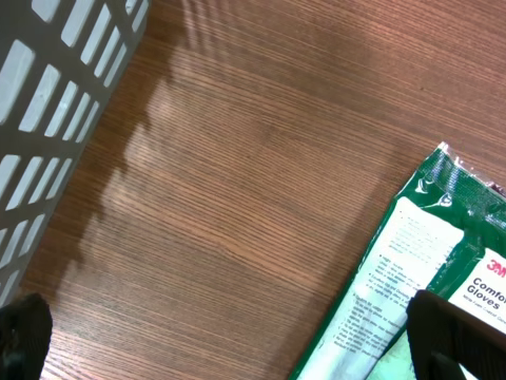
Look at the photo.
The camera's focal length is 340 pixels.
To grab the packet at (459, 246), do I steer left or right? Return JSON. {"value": "right"}
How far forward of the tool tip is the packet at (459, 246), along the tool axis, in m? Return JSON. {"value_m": 0.132}
